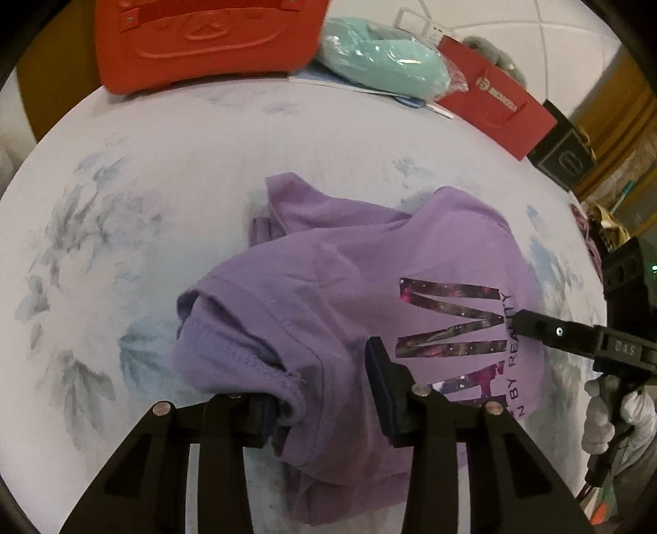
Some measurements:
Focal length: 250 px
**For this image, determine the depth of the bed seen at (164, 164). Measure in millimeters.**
Estimated at 163 mm.

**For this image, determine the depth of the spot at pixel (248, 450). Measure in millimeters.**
Estimated at 106 mm.

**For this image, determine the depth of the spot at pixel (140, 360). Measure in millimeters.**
Estimated at 108 mm.

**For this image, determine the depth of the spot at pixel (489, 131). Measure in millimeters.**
Estimated at 371 mm.

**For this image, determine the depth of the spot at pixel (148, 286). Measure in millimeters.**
Estimated at 126 mm.

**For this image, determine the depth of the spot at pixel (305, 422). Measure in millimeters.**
Estimated at 96 mm.

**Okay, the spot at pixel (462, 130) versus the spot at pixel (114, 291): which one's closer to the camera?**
I'd say the spot at pixel (114, 291).

